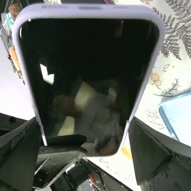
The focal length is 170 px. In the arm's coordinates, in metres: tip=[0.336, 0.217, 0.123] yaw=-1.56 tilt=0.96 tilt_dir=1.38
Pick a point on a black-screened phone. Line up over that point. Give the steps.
Black-screened phone: pixel (86, 71)
Spot straight below the gripper: (166, 74)
Gap right in the picture ≈ 0.015 m, ignoring height (the point only appears left of the landing spot because of the viewpoint)
Gap up in the picture ≈ 0.058 m
Picture right, in the arm's axes = (cos(yaw), sin(yaw)) = (cos(-1.56), sin(-1.56)) = (0.011, -1.000)
Picture up, in the arm's axes = (-sin(yaw), cos(yaw)) = (1.000, 0.011)
Move = gap right * picture right + gap up * picture up = 0.015 * (0.011, -1.000) + 0.058 * (1.000, 0.011) = (0.058, -0.014) m
Target = tip + move = (0.336, 0.217) + (0.058, -0.014) = (0.394, 0.203) m
Distance to move = sqrt(0.058^2 + (-0.014)^2) = 0.060 m
Lined up before moving (within 0.02 m)? 0.060 >= 0.02, so no
